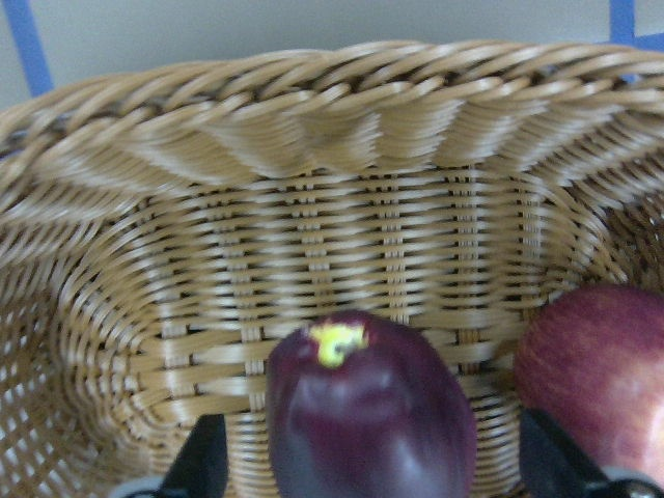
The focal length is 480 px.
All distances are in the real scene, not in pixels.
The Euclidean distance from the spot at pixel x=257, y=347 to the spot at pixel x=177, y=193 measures 73 mm.
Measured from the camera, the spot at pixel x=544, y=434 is 128 mm away.
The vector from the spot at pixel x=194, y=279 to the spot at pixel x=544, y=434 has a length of 143 mm.
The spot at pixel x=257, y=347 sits 211 mm from the camera.
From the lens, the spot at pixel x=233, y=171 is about 183 mm away.
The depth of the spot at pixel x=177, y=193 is 193 mm.
